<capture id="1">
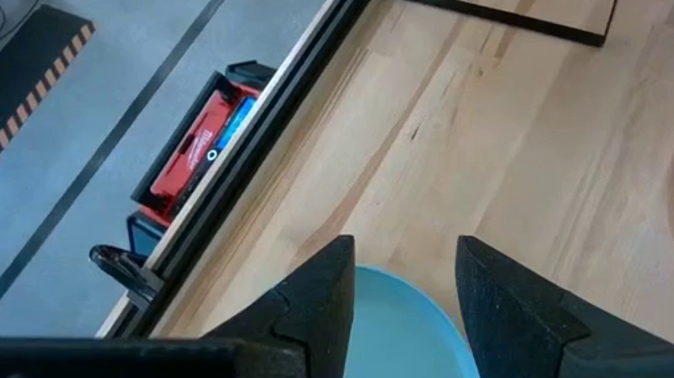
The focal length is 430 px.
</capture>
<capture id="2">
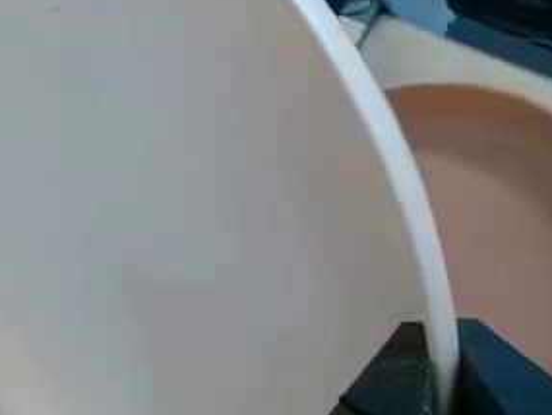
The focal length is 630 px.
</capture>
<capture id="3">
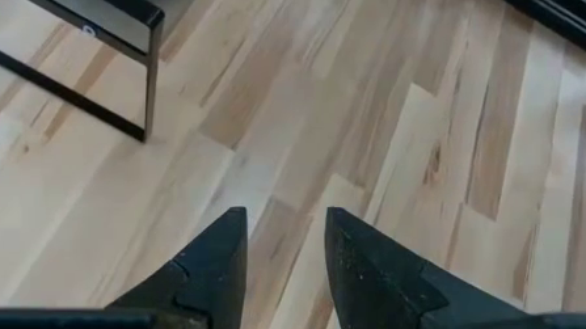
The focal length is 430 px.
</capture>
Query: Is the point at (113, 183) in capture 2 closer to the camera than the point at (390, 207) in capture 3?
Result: yes
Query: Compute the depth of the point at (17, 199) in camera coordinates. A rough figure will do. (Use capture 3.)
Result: 0.30 m
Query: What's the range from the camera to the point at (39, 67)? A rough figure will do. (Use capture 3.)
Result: 0.33 m
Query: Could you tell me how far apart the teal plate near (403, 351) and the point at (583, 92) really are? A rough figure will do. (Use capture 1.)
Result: 0.22 m
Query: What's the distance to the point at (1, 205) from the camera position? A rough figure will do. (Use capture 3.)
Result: 0.29 m
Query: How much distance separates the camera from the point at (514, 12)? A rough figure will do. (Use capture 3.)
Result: 0.58 m
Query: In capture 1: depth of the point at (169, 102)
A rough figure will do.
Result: 1.73 m
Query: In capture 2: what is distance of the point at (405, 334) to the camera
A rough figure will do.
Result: 0.09 m
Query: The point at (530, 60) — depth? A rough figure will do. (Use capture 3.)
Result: 0.56 m
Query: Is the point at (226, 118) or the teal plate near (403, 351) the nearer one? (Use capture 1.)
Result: the teal plate near (403, 351)
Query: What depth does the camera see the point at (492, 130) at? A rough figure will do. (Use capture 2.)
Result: 0.25 m
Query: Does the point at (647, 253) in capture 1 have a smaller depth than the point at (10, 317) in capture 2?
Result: no
